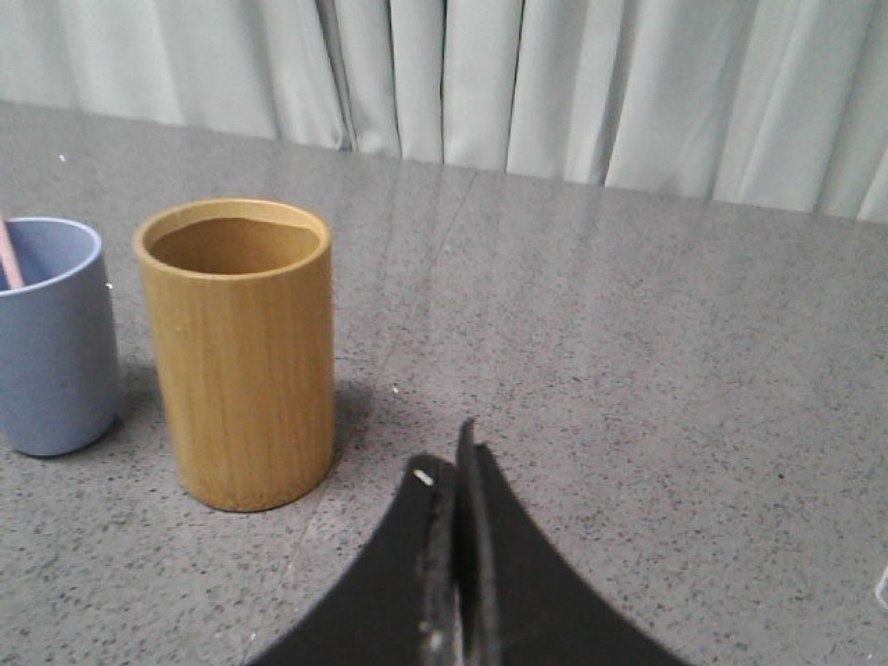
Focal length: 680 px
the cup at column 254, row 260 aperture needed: 7.6 centimetres
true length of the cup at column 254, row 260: 14.9 centimetres
